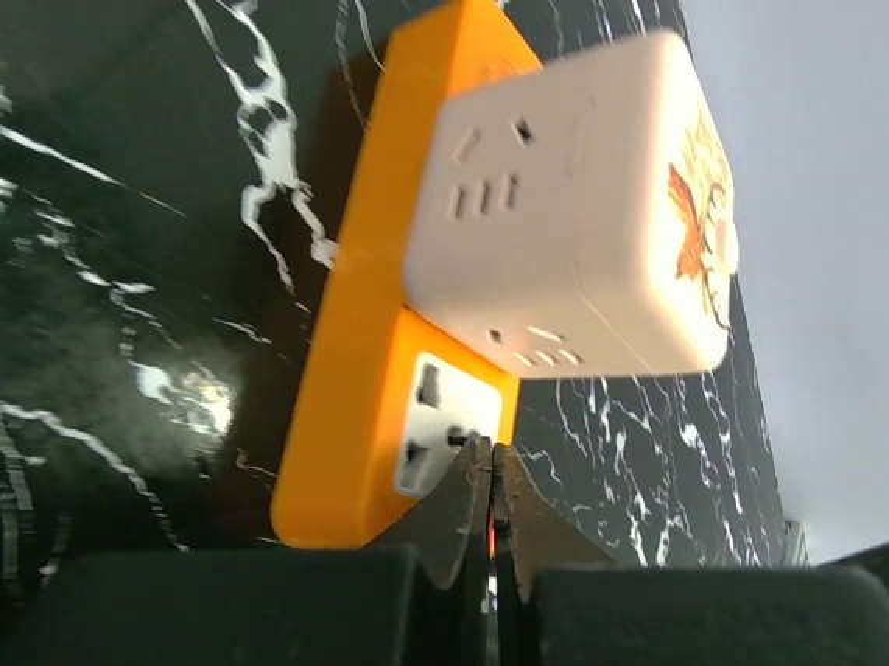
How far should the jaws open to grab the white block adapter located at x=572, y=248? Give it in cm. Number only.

7.2

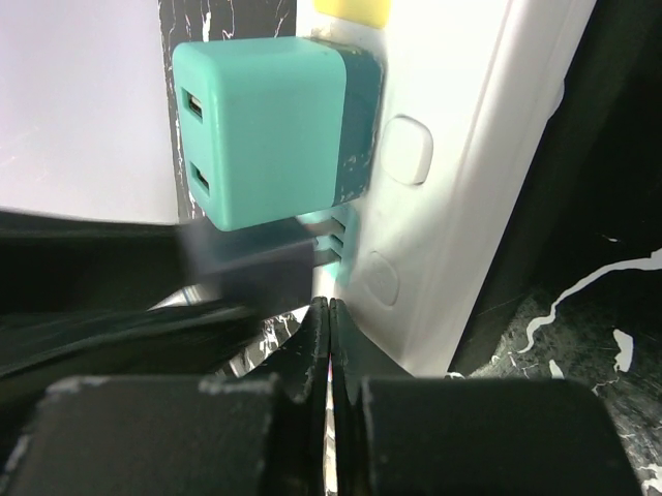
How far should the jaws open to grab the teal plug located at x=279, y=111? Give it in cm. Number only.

4.7

